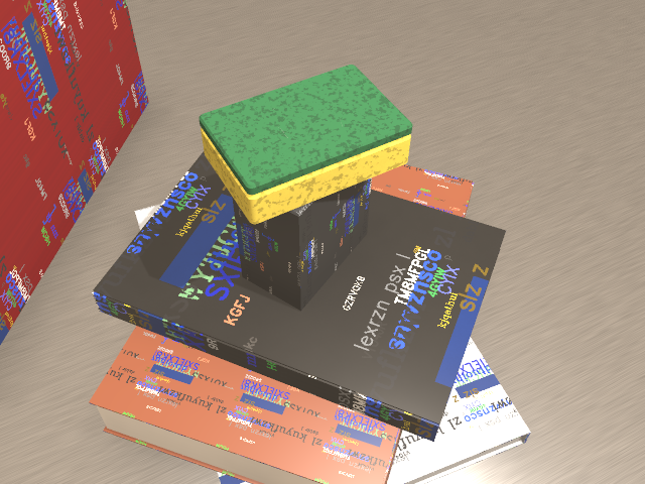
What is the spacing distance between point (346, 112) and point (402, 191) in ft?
0.478

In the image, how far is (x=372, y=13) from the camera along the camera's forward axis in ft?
2.286

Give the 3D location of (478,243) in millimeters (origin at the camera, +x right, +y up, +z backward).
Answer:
(92, -1, -418)

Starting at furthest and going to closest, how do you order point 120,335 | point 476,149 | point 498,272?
point 476,149
point 498,272
point 120,335

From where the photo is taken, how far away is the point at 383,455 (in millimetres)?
351

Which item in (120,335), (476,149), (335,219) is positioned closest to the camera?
(335,219)

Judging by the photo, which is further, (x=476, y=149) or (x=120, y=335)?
(x=476, y=149)

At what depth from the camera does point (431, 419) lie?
34.4 cm

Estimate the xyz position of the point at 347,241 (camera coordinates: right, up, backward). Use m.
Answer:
(0.014, 0.000, -0.397)

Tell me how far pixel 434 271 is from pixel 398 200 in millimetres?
59

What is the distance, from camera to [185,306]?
0.386 m

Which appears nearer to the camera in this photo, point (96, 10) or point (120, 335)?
point (120, 335)

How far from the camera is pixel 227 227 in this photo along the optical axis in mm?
424

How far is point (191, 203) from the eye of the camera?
1.432 feet

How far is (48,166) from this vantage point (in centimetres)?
46.5

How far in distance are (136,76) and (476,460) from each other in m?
0.389

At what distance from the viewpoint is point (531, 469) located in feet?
1.303

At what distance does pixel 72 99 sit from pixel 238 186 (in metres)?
0.223

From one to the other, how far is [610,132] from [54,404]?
0.469m

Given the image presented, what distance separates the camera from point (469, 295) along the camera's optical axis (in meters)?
0.393

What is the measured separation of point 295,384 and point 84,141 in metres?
0.252

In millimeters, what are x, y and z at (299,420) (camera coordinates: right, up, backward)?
(-12, -92, -363)
